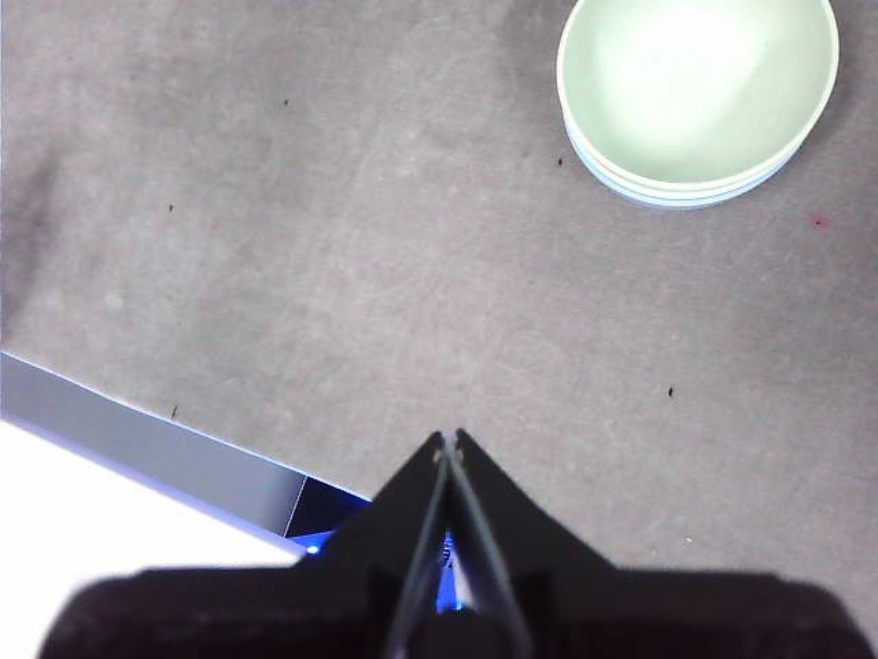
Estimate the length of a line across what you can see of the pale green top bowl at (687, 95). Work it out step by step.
Physical size ≈ 13.3 cm
Edges: (560, 96), (827, 96)
Apparent size = 827 − 560 = 267 px
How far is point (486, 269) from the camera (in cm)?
41.3
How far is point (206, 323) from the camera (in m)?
0.457
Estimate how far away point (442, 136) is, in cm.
43.3
